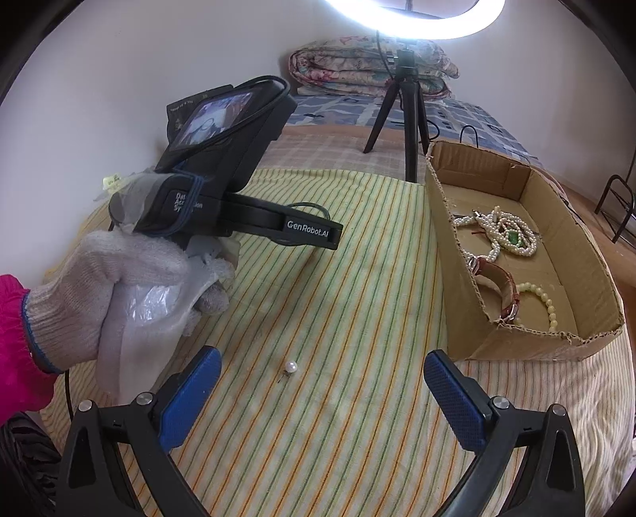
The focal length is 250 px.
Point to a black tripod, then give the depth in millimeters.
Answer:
(409,111), 256 millimeters

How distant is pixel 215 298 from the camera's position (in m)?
0.134

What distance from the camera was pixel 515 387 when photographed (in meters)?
0.123

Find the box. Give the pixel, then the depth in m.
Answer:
(464,294), 0.123 m

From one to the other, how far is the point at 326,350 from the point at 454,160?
11.12 inches

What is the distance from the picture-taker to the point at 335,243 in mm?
173

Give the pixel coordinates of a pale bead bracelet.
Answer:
(545, 298)

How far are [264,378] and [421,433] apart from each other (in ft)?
0.362

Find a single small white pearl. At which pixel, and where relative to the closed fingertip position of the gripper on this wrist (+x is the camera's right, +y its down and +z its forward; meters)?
[291, 366], offset (-0.020, 0.023, 0.025)

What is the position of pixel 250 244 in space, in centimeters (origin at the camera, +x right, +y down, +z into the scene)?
(-7.0, -3.3, 23.9)

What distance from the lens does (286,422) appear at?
134 mm

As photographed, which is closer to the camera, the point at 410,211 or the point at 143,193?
the point at 143,193

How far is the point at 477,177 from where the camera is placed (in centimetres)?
26.3

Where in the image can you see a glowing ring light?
(413, 20)

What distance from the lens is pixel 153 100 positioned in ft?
1.267

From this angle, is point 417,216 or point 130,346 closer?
point 130,346

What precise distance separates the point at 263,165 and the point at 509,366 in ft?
1.353

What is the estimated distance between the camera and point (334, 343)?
0.167m

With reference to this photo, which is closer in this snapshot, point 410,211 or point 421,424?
point 421,424

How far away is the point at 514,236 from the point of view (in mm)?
206

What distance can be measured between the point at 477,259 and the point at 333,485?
187 millimetres

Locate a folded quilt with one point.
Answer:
(358, 63)

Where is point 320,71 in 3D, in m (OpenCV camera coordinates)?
(0.003, -0.912, 0.804)
